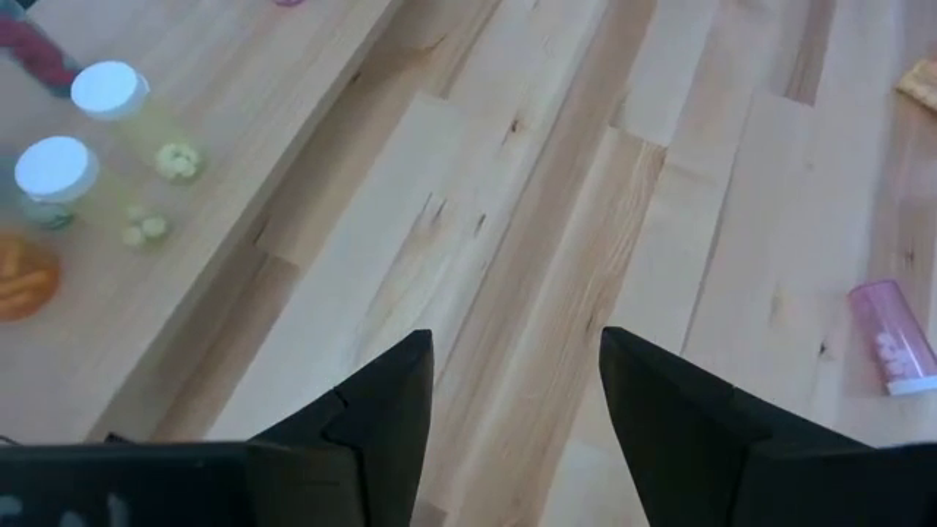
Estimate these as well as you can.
<question>In the camera image, which side of the white cap near (56,166), left or right, is the one farther from the gripper?</question>
<answer>left</answer>
<question>If a robot wrongly reported which side of the white cap near (56,166) the pink bottle near (883,314) is on, what did it report, right or left?</question>
<answer>left</answer>
<question>Measuring the gap starting at the gripper and ending at the pink bottle near (883,314), which direction would the ruler point, from the camera's view, right or left?</question>
<answer>right</answer>
